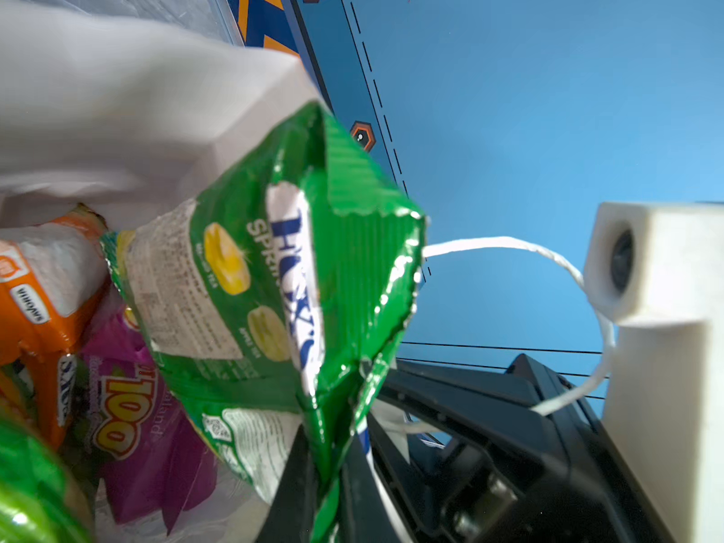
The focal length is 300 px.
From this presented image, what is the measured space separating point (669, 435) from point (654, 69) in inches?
13.74

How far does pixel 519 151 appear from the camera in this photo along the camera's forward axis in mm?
376

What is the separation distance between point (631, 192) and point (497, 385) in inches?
13.22

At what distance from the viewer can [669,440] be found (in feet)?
0.292

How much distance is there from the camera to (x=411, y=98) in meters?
0.403

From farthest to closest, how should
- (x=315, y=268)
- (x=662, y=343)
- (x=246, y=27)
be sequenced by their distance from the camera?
(x=246, y=27)
(x=662, y=343)
(x=315, y=268)

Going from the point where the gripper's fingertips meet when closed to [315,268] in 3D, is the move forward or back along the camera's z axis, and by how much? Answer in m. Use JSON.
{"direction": "back", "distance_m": 0.030}

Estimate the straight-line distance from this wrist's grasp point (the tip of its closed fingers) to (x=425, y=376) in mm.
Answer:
49

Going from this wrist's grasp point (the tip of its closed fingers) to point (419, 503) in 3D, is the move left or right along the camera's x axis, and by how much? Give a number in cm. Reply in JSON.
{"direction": "right", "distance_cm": 3.3}

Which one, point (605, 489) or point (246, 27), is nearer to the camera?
point (605, 489)

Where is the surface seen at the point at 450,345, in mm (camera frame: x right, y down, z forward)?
(149, 118, 548)

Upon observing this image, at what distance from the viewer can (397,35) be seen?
1.241ft

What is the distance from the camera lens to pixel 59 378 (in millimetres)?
142

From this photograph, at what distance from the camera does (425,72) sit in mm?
383

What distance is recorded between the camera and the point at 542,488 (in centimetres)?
9.8

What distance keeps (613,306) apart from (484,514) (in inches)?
2.97

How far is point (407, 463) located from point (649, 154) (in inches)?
14.67

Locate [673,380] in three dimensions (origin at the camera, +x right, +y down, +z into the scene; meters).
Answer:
(0.078, 0.026, 0.088)

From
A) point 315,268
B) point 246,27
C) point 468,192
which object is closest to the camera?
point 315,268

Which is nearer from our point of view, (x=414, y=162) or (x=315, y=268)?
(x=315, y=268)

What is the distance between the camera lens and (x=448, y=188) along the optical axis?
43.1cm

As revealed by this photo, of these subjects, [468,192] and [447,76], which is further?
[468,192]

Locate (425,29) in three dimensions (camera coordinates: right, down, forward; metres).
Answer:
(0.072, -0.266, 0.363)

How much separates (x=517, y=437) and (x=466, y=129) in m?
0.367

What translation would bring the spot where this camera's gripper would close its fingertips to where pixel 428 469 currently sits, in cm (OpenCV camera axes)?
(3.9, 2.9, 4.1)

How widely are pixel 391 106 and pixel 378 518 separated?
0.439 m

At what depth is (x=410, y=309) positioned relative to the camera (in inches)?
2.87
